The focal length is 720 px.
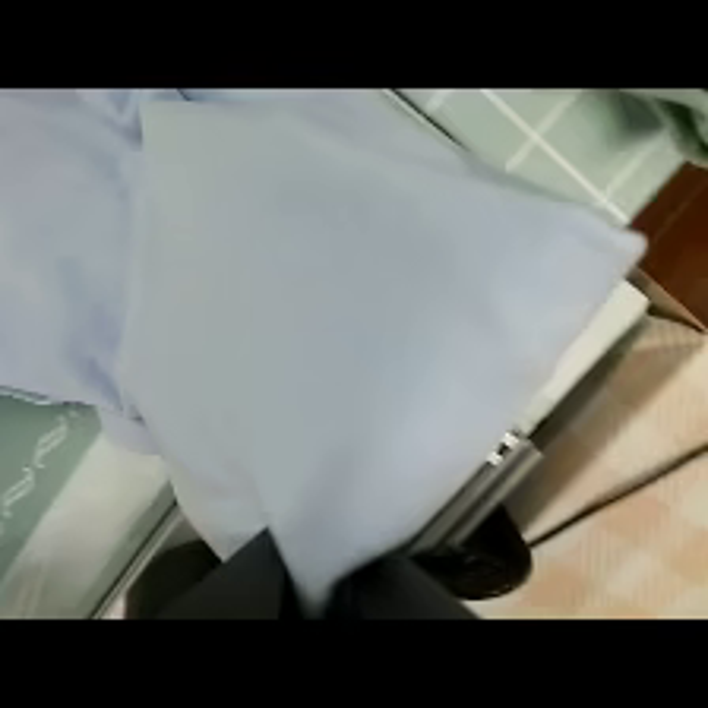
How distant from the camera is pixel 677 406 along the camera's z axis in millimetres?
451

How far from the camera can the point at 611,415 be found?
1.476 feet

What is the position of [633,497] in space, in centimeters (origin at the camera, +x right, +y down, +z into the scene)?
(21.4, 6.8, 47.6)

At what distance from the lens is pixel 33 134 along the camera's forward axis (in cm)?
32.8

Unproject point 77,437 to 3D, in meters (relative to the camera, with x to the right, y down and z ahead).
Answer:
(-0.127, 0.024, 0.401)

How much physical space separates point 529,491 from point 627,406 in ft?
0.261

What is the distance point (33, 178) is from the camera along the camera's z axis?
0.334m

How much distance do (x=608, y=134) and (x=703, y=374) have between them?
162mm

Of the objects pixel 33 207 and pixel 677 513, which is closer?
pixel 33 207

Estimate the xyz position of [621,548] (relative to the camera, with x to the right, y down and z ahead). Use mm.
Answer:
(212, 105, 491)

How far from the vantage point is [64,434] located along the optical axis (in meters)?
0.399

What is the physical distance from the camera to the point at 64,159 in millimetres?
333

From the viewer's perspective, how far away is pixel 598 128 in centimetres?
38.2

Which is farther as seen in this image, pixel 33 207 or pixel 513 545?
pixel 513 545

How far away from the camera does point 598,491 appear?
1.540 feet

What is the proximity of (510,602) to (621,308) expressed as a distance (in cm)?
20.9

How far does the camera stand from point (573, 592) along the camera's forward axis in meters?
0.499

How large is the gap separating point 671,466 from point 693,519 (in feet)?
0.164

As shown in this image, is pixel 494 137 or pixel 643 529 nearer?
pixel 494 137

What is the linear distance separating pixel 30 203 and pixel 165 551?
212 millimetres

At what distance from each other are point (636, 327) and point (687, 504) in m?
0.138
